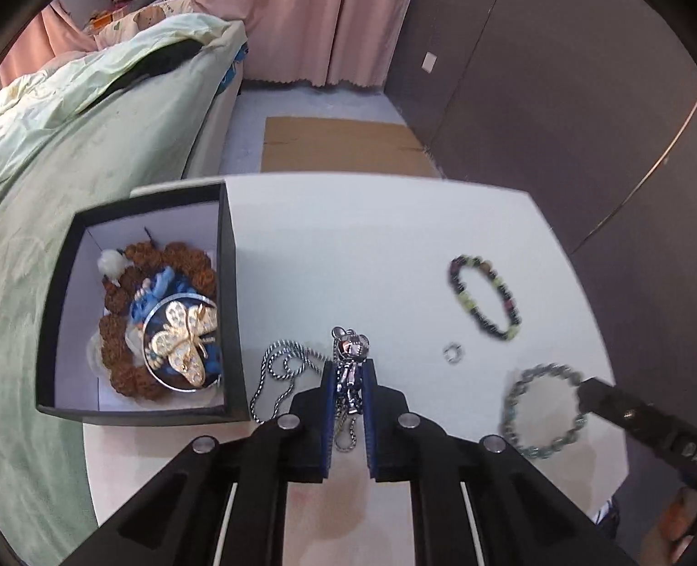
depth of the gold bee brooch seen at [187, 344]
Use millimeters. Roughly is fine.
113 mm

I'm trying to tell which is farther from the camera, the silver bear pendant seen at [350, 353] or the white table seen at [371, 257].
The white table

Identify whichever of point [509, 254] and point [259, 288] lies farther from the camera.
Point [509, 254]

What is the Euclidean distance between the silver bear pendant seen at [350, 353] and point [572, 412] (millimeters)? Roughly is fine.
209 mm

Next: point [572, 412] or point [494, 226], which is closer to the camera?
Point [572, 412]

How far from the camera would you say point [461, 415] is (millimeters)? Roughly is fine.
153 mm

The gold bee brooch seen at [187, 344] from the white table seen at [371, 257], distance (millimeters)? Roughly is fine.
135 mm

